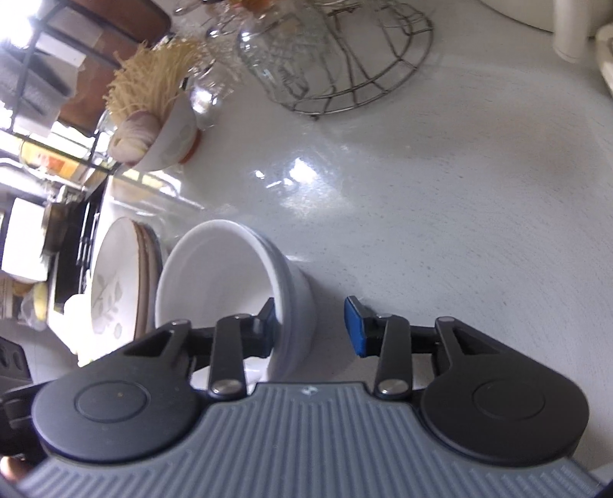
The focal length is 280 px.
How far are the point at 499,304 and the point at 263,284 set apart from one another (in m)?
0.145

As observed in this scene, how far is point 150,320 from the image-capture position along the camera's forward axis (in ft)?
0.725

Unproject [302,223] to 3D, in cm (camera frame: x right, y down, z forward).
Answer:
(-0.6, -0.8, 21.3)

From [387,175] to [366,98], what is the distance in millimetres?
74

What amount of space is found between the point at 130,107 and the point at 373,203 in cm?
30.8

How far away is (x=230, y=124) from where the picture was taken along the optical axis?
0.301 m

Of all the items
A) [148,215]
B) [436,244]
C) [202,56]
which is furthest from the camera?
[148,215]

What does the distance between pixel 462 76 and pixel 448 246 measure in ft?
0.432

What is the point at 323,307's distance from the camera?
187mm

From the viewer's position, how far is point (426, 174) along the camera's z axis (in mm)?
171

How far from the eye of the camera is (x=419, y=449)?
3.7cm

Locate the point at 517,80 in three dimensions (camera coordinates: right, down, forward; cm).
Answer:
(15.2, -11.3, 14.4)

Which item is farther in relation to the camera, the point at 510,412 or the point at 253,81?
the point at 253,81

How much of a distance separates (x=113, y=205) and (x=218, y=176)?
0.354 metres

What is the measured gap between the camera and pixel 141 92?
261mm

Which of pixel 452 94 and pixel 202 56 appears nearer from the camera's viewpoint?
pixel 452 94

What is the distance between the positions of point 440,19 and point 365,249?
0.226 m

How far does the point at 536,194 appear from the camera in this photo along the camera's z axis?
129 millimetres

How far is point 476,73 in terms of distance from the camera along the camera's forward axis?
162 mm

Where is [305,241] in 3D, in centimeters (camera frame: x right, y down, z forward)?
(-0.4, 0.5, 20.8)

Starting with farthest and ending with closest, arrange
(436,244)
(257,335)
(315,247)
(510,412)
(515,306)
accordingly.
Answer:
(315,247) → (436,244) → (515,306) → (257,335) → (510,412)

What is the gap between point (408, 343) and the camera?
7.6cm

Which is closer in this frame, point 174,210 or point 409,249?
point 409,249
